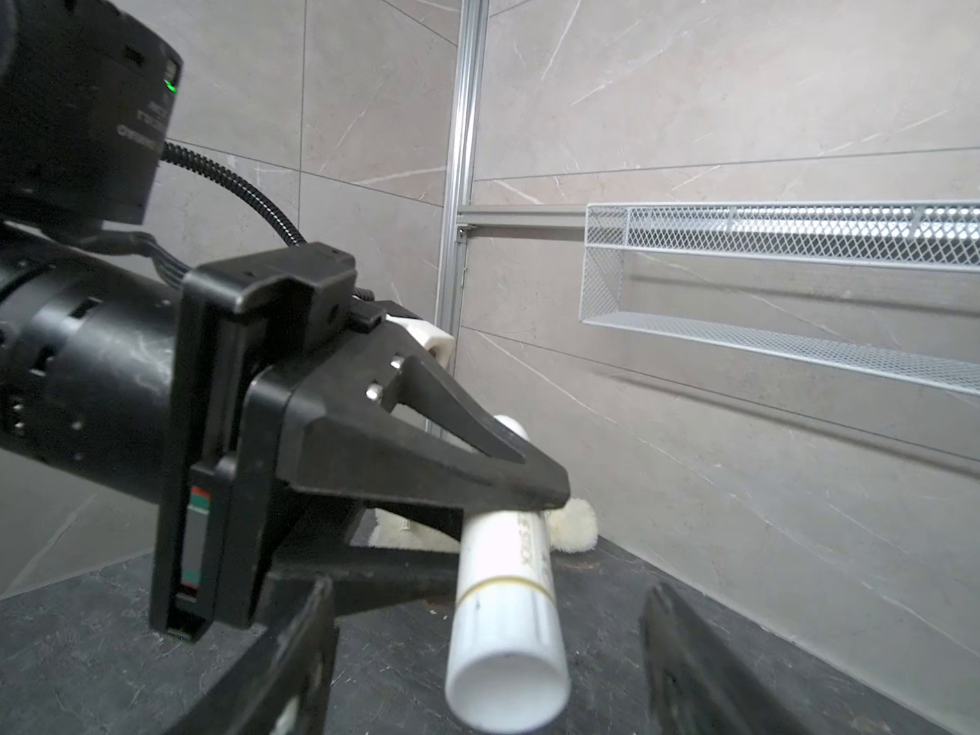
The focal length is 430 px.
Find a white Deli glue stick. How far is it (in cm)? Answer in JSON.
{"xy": [508, 678], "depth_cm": 8.8}
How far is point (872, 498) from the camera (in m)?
0.438
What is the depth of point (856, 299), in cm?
44.1
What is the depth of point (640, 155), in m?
0.585
